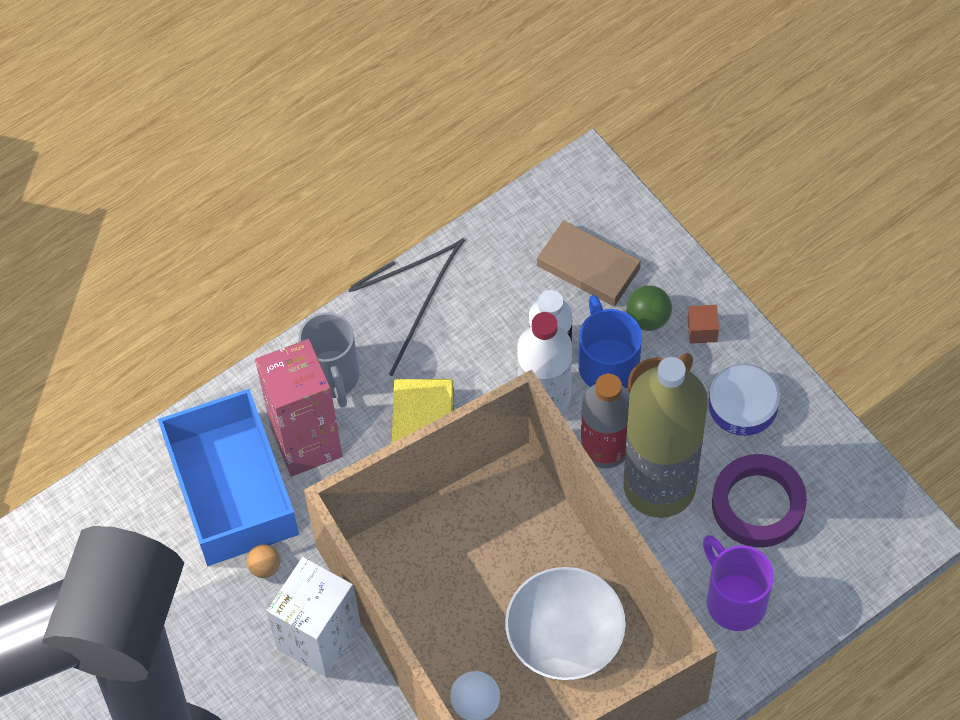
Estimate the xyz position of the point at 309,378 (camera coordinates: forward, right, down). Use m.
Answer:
(2.847, -0.196, 0.021)

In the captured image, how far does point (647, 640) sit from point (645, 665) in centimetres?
3.1

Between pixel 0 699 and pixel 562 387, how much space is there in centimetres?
75.4

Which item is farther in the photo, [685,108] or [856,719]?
[685,108]

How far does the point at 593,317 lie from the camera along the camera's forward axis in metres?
3.008

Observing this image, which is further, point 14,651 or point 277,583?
point 277,583

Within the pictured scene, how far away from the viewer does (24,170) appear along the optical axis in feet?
13.513

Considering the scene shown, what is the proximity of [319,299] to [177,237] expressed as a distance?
264 millimetres

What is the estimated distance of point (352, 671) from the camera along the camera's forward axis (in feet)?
9.478

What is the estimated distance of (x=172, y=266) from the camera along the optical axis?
4.030m

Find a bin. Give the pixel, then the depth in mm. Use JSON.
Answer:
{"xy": [228, 477], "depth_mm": 3001}

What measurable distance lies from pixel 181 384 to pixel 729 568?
129.9cm

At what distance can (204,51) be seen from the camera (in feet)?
13.836

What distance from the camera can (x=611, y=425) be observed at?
113.88 inches

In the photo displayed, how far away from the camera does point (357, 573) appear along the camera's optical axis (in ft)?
9.059

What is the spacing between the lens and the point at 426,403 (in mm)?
3001

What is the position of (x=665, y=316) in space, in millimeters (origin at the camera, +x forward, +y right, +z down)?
(3045, 228, -53)

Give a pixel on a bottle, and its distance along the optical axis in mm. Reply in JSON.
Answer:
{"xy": [548, 357], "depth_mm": 2892}

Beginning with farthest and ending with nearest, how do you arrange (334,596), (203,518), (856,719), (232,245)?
(232,245), (856,719), (203,518), (334,596)
